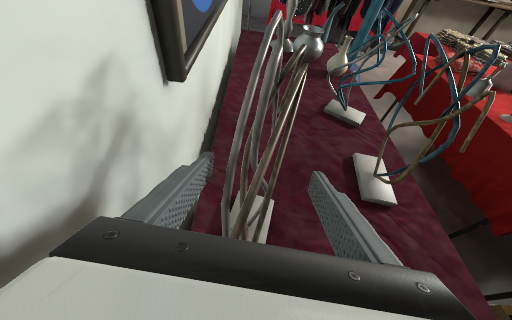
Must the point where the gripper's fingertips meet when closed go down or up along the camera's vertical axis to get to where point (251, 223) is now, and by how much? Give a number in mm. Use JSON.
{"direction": "down", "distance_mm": 119}

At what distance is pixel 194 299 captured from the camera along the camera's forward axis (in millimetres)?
51

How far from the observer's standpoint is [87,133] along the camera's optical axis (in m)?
0.166

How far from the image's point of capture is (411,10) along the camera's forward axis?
376.0 cm

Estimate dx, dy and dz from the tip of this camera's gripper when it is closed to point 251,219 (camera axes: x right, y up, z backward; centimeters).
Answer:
(-1.5, -10.9, -20.7)

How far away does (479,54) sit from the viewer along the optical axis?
1923mm

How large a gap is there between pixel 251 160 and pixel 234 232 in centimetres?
8.8

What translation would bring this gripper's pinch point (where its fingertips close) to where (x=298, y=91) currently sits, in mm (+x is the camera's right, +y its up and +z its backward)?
(41, 89, -17)

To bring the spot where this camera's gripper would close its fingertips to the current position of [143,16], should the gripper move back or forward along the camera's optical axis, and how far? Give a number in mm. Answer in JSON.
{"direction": "forward", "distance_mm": 20}

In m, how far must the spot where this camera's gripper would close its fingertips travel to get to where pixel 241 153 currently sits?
0.392

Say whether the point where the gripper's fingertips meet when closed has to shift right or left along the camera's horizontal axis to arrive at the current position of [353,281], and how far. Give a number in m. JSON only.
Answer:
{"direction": "right", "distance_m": 0.026}

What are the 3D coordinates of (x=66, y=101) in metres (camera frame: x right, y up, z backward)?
(-0.134, 0.041, -0.143)

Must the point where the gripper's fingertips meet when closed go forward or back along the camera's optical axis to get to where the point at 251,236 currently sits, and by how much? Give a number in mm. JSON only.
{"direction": "forward", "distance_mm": 215}

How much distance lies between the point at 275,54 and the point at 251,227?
0.366 metres

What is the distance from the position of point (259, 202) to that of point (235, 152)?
1.011 feet

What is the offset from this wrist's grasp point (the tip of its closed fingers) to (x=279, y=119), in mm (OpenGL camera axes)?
(17, 53, 6)

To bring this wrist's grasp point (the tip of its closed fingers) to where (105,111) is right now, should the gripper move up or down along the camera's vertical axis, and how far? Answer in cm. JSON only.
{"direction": "up", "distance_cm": 5.7}

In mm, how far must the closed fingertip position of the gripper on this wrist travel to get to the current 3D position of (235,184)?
324

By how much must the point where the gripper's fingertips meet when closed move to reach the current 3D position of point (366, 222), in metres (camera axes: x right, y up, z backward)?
(0.062, -0.026, 0.083)

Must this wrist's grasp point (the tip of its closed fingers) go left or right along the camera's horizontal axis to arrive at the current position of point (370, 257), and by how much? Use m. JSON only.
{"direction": "right", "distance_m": 0.048}
